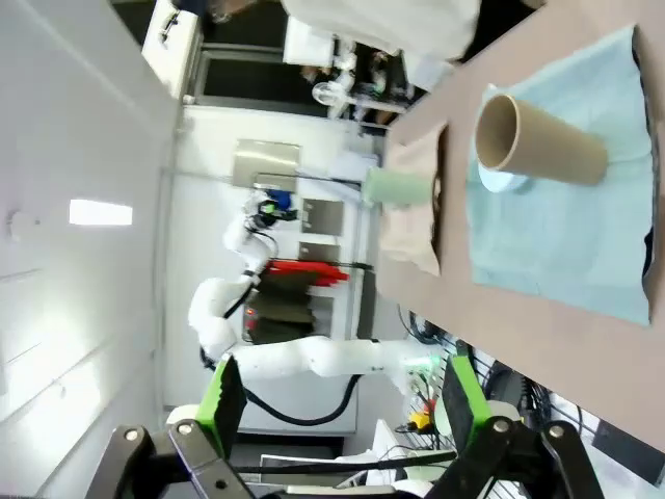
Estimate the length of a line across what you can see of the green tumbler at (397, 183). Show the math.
True span ≈ 7.8 cm
Endpoints: (396, 204), (398, 171)
Apparent span = √((398 − 396)² + (204 − 171)²) = 33 px
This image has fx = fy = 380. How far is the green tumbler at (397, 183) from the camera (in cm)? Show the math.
Distance from the camera = focal length × true span ÷ apparent span = 380 × 7.8 ÷ 33 = 89.8 cm
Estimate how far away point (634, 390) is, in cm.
30.8
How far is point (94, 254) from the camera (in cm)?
249.5
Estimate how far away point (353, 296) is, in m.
4.65
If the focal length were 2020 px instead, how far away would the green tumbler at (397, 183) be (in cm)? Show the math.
Distance from the camera = focal length × true span ÷ apparent span = 2020 × 7.8 ÷ 33 = 477.5 cm
